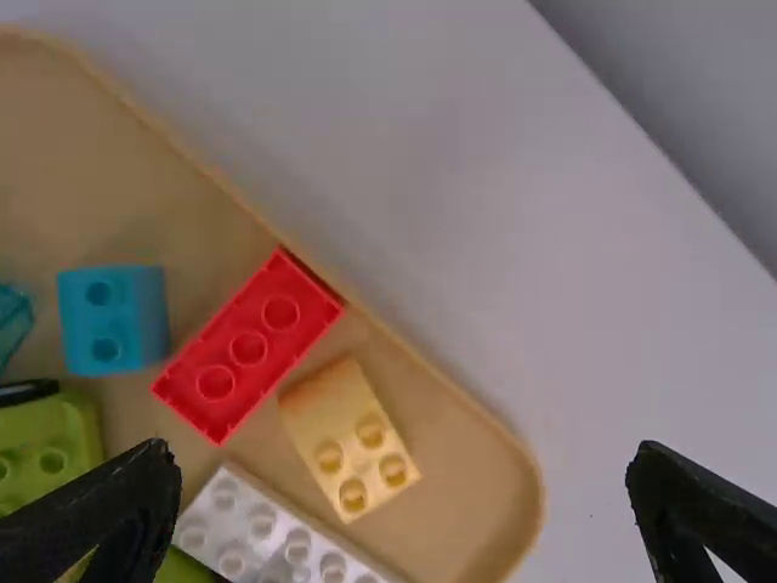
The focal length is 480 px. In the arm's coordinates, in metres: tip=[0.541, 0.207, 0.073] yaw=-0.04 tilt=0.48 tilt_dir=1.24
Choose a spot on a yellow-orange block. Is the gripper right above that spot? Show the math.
Yellow-orange block: at (350, 441)
Going straight down, the gripper lands at: (368, 392)
Offset right in the picture ≈ -0.007 m
Offset up in the picture ≈ -0.018 m
Picture right, in the arm's axes = (cos(yaw), sin(yaw)) = (cos(-0.04), sin(-0.04)) = (0.999, -0.040)
Picture up, in the arm's axes = (-sin(yaw), cos(yaw)) = (0.040, 0.999)
Move = offset right * picture right + offset up * picture up = -0.007 * (0.999, -0.040) + (-0.018) * (0.040, 0.999) = (-0.008, -0.018) m
New position = tip + move = (0.541, 0.207) + (-0.008, -0.018) = (0.533, 0.189) m
Distance to move = sqrt((-0.008)^2 + (-0.018)^2) = 0.01970 m
Lined up (within 0.02 m)? 0.01970 < 0.02, so yes
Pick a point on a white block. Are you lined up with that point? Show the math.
White block: at (273, 535)
Going straight down, the gripper lands at: (368, 392)
Offset right in the picture ≈ -0.035 m
Offset up in the picture ≈ -0.052 m
Picture right, in the arm's axes = (cos(yaw), sin(yaw)) = (cos(-0.04), sin(-0.04)) = (0.999, -0.040)
Picture up, in the arm's axes = (-sin(yaw), cos(yaw)) = (0.040, 0.999)
Move = offset right * picture right + offset up * picture up = -0.035 * (0.999, -0.040) + (-0.052) * (0.040, 0.999) = (-0.037, -0.051) m
New position = tip + move = (0.541, 0.207) + (-0.037, -0.051) = (0.504, 0.156) m
Distance to move = sqrt((-0.037)^2 + (-0.051)^2) = 0.063 m
Lined up (within 0.02 m)? 0.063 >= 0.02, so no
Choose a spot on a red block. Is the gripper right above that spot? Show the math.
Red block: at (249, 346)
Going straight down, the gripper lands at: (368, 392)
Offset right in the picture ≈ -0.043 m
Offset up in the picture ≈ 0.016 m
Picture right, in the arm's axes = (cos(yaw), sin(yaw)) = (cos(-0.04), sin(-0.04)) = (0.999, -0.040)
Picture up, in the arm's axes = (-sin(yaw), cos(yaw)) = (0.040, 0.999)
Move = offset right * picture right + offset up * picture up = -0.043 * (0.999, -0.040) + 0.016 * (0.040, 0.999) = (-0.042, 0.018) m
New position = tip + move = (0.541, 0.207) + (-0.042, 0.018) = (0.499, 0.225) m
Distance to move = sqrt((-0.042)^2 + 0.018^2) = 0.046 m
Lined up (within 0.02 m)? 0.046 >= 0.02, so no
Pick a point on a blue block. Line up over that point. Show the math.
Blue block: at (113, 318)
Going straight down, the gripper lands at: (368, 392)
Offset right in the picture ≈ -0.080 m
Offset up in the picture ≈ 0.028 m
Picture right, in the arm's axes = (cos(yaw), sin(yaw)) = (cos(-0.04), sin(-0.04)) = (0.999, -0.040)
Picture up, in the arm's axes = (-sin(yaw), cos(yaw)) = (0.040, 0.999)
Move = offset right * picture right + offset up * picture up = -0.080 * (0.999, -0.040) + 0.028 * (0.040, 0.999) = (-0.079, 0.031) m
New position = tip + move = (0.541, 0.207) + (-0.079, 0.031) = (0.462, 0.238) m
Distance to move = sqrt((-0.079)^2 + 0.031^2) = 0.085 m
Lined up already (within 0.02 m)? 0.085 >= 0.02, so no
